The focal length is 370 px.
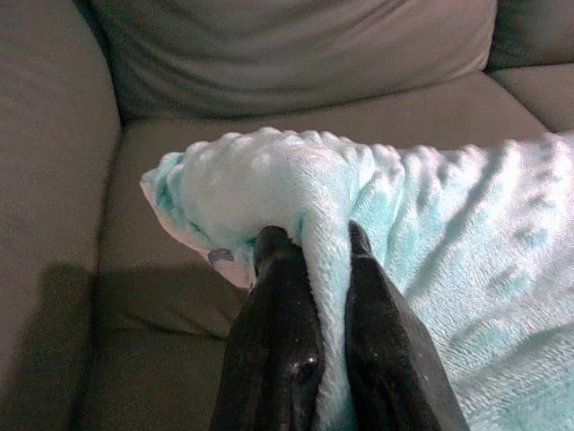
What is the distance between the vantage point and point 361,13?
392 mm

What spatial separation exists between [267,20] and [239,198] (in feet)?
1.084

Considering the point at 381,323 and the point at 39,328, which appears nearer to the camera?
the point at 381,323

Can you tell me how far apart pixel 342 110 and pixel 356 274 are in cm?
41.5

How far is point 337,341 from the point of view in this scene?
0.062 meters

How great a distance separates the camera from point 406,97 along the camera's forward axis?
469 millimetres

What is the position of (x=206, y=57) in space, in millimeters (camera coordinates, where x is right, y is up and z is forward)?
(-93, 173, 396)

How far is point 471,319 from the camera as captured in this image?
0.091m

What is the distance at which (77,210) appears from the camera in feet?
0.970

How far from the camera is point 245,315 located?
0.214 feet

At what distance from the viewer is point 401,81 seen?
17.84 inches

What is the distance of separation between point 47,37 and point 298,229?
15.15 inches

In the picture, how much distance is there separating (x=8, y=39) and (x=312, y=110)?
0.303 meters

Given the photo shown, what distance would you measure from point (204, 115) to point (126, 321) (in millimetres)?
251

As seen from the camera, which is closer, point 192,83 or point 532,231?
point 532,231

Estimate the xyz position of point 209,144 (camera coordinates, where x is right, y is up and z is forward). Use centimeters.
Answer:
(-3.3, 2.9, 14.5)

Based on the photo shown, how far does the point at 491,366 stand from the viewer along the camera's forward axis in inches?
3.12

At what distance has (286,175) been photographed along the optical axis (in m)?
0.092

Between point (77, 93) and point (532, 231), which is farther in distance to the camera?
point (77, 93)

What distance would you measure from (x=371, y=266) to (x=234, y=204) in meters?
0.056

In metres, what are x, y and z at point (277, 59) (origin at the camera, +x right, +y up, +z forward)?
(-0.016, 0.173, 0.400)

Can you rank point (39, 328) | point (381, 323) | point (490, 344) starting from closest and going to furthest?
1. point (381, 323)
2. point (490, 344)
3. point (39, 328)

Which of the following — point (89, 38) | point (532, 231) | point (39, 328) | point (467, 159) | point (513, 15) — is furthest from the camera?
point (513, 15)
